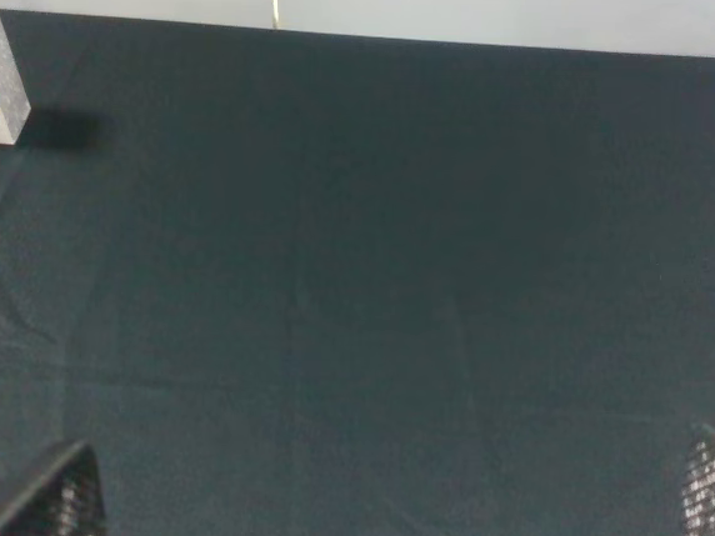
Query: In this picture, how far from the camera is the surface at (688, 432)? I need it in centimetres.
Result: 39.2
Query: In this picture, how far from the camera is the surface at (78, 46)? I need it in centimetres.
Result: 59.3
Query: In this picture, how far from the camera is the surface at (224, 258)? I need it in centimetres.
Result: 45.7
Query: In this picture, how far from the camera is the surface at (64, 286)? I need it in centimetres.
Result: 43.8
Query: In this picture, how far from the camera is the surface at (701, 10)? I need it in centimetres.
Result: 62.8
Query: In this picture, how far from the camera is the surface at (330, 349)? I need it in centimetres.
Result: 41.7
